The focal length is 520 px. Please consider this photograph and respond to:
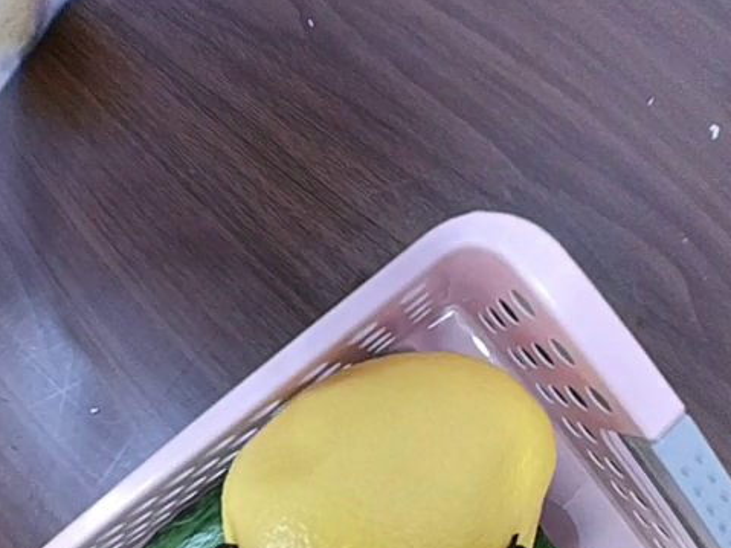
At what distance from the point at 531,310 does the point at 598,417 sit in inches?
1.41

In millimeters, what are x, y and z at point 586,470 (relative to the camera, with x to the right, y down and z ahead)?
(81, 71, 167)

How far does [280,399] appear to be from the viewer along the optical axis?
0.373ft

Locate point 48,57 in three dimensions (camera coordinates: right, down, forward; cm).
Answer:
(-17.0, -11.8, 22.7)

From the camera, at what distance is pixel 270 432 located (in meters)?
0.10

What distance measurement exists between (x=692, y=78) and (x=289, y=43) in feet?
0.59

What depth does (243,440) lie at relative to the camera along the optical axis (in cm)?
12.6

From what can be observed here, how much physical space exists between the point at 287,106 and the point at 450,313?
10.6 cm

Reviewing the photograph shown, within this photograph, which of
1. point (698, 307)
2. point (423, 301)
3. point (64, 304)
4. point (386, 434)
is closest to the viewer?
point (386, 434)

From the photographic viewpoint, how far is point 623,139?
0.612 ft

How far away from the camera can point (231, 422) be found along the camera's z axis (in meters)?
0.10

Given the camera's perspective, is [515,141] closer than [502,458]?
No

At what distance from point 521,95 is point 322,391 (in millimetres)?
151

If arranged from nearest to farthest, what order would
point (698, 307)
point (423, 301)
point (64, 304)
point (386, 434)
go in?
point (386, 434) → point (423, 301) → point (698, 307) → point (64, 304)

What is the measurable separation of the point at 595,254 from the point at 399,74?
10.5 cm

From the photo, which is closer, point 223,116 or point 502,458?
point 502,458

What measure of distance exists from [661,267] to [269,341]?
6.03 inches

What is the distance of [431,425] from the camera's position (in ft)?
0.30

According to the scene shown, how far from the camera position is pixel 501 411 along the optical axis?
3.83 inches

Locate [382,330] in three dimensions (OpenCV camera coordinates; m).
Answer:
(0.004, 0.014, 0.126)

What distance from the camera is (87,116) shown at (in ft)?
0.71

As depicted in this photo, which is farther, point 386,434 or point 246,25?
point 246,25

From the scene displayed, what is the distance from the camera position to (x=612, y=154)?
0.19 m
